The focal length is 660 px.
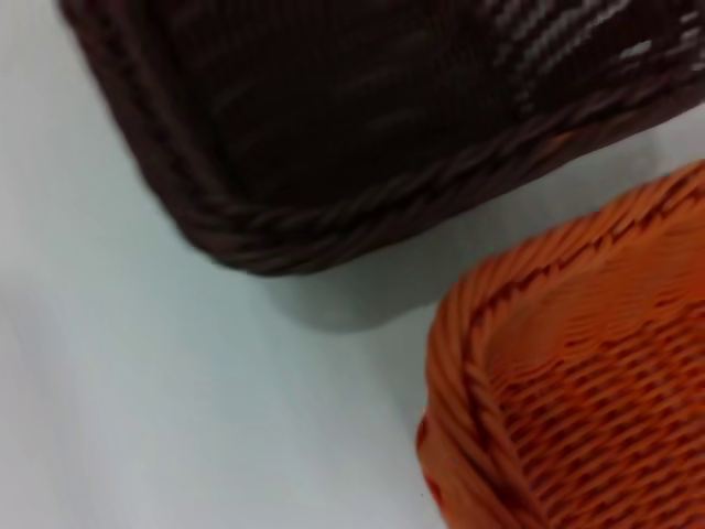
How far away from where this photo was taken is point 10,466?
232 millimetres

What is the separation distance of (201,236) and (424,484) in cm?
14.3

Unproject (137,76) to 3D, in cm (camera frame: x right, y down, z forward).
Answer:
(-5.8, -4.9, 17.4)

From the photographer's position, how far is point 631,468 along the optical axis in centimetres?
25.9

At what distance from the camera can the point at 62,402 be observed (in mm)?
241

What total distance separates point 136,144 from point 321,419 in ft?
0.429

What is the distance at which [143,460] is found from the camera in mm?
241

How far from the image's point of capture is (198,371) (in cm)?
25.3

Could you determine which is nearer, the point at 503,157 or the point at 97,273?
the point at 503,157

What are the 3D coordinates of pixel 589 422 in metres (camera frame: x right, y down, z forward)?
(0.089, 0.061, 0.261)

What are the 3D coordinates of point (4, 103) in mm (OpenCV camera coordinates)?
(-140, -64, 266)

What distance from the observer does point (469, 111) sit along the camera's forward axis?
0.950 ft

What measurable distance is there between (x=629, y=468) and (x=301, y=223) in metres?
0.172

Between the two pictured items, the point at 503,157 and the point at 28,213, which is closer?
the point at 503,157

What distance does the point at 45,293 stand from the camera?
25.0cm

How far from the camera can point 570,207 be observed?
0.307 metres

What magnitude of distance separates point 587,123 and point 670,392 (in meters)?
0.133

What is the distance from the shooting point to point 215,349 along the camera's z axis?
0.257m

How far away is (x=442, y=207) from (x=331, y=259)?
0.034m

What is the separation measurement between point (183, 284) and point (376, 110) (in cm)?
10.7
